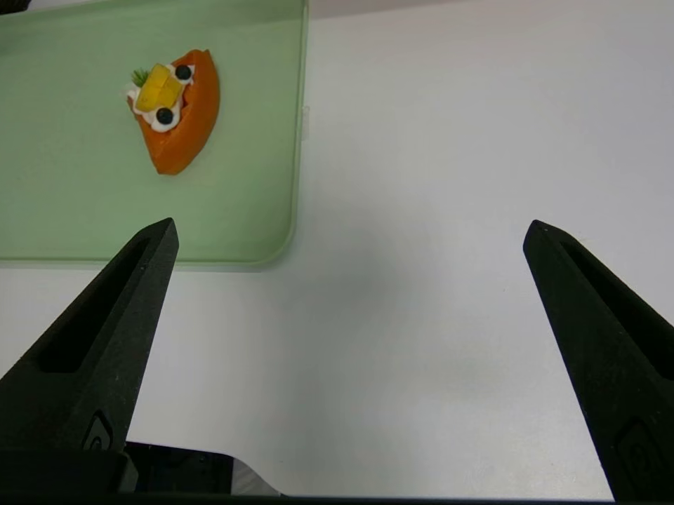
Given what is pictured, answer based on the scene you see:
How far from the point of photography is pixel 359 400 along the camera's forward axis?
1.084ft

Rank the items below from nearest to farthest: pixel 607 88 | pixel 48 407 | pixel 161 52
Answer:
pixel 48 407, pixel 607 88, pixel 161 52

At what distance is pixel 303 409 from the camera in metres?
0.336

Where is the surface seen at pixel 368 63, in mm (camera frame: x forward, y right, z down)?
(384, 26, -158)

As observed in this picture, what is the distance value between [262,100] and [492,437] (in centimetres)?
31.8

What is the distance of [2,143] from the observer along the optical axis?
0.441 m

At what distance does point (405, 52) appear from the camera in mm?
380

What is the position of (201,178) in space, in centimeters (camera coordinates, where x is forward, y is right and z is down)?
(38.9, -11.8, -6.4)

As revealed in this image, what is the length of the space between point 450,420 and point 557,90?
25.5 cm

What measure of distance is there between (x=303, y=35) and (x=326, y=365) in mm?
281

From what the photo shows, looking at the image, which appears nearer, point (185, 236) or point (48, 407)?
point (48, 407)

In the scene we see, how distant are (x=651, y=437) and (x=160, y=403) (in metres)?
0.354

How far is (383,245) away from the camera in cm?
35.0

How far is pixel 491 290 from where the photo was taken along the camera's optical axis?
329 mm

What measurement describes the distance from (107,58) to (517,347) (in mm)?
450

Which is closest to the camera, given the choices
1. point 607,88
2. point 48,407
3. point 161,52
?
point 48,407

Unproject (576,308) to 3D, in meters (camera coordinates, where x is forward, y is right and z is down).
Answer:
(0.099, 0.050, 0.012)

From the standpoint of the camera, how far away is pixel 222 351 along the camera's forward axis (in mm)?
357

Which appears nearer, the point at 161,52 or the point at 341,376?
the point at 341,376

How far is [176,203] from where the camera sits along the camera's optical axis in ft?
1.276

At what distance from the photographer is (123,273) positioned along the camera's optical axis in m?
0.095

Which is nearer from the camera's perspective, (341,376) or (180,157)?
(341,376)

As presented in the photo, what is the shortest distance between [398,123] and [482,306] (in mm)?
157
